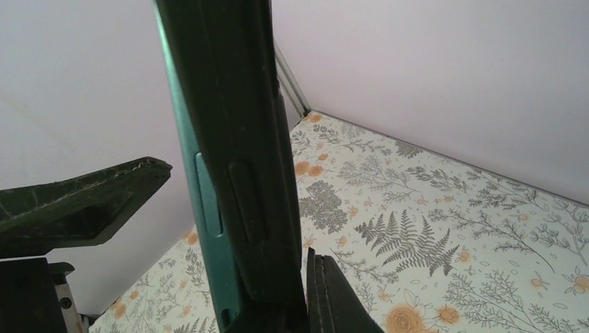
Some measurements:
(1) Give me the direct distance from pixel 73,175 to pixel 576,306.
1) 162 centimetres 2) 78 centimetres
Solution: 2
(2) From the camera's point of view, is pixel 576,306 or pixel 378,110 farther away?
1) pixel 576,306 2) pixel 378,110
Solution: 2
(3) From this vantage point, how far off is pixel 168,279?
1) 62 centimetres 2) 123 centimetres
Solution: 1
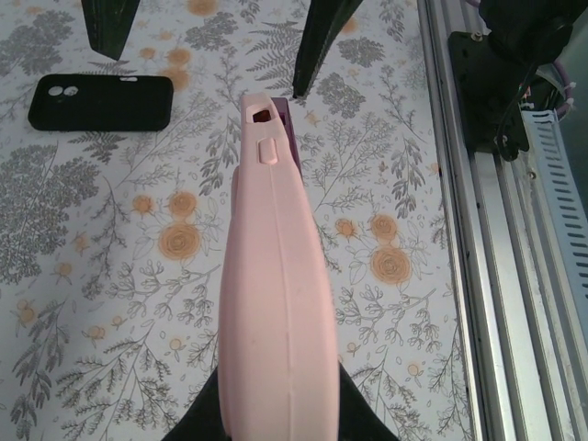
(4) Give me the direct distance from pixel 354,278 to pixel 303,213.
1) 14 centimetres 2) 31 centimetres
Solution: 2
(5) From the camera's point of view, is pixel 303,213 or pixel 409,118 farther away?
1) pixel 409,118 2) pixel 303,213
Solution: 1
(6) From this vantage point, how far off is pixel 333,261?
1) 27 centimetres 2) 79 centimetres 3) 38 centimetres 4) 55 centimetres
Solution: 3
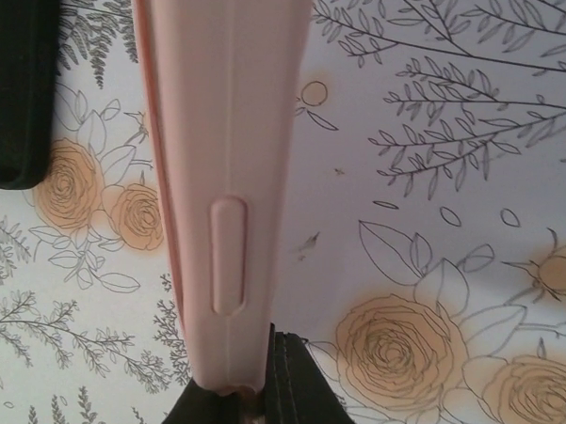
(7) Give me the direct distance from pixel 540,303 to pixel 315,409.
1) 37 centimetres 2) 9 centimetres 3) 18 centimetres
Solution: 2
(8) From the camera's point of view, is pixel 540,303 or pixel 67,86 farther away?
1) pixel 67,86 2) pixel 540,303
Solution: 1
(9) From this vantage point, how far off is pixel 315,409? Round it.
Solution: 6 centimetres
